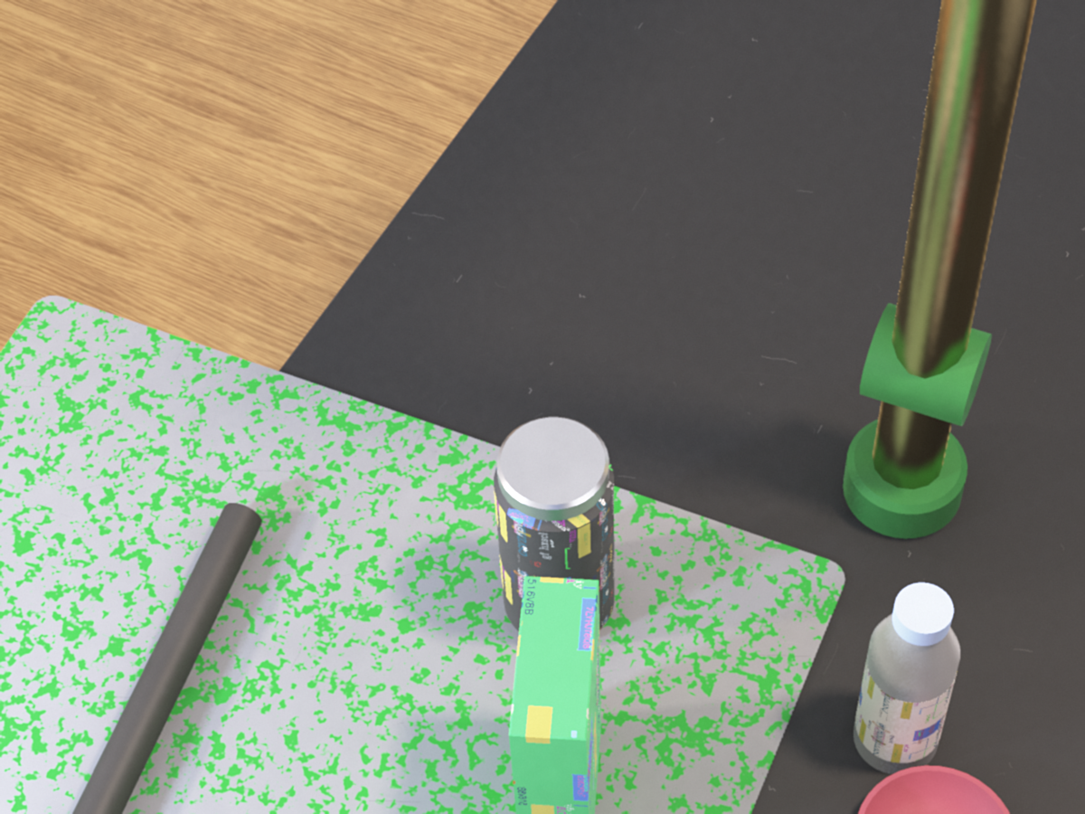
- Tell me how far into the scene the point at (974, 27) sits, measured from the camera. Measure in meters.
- 0.99 metres
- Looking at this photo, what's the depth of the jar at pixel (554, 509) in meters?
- 1.19 metres
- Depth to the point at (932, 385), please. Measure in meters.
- 1.23 metres
